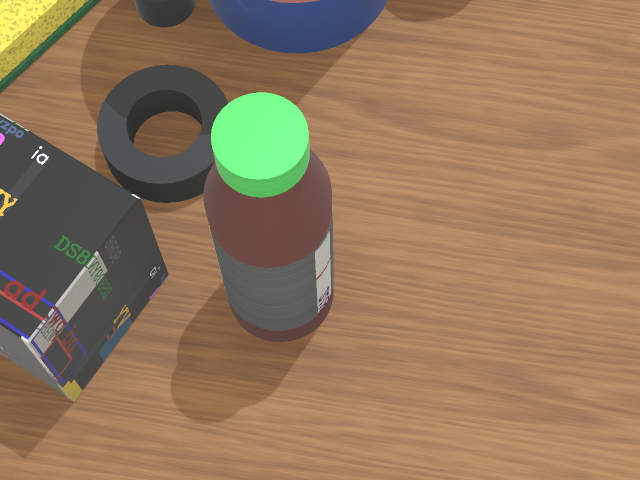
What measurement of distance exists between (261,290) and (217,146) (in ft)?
0.266

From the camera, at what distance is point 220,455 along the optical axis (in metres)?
0.472

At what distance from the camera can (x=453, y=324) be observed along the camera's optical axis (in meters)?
0.491

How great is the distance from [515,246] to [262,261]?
0.457 feet

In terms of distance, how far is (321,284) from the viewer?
0.452m

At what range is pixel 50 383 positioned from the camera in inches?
18.69

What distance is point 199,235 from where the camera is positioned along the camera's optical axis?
0.508 meters

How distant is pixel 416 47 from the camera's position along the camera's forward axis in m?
0.542

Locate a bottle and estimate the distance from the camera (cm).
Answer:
(270, 218), 38.8 cm

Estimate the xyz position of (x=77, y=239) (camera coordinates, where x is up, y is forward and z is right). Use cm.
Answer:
(0.0, 42.4, -8.5)

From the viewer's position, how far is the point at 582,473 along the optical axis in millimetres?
467

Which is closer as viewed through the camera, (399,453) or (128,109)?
(399,453)

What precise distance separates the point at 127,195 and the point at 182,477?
0.116 meters

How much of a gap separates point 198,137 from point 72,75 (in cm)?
7.5

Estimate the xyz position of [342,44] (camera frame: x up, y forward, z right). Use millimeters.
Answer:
(88, 543, 10)

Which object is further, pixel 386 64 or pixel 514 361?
pixel 386 64

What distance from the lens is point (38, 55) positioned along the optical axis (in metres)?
0.540

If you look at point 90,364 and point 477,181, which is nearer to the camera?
point 90,364
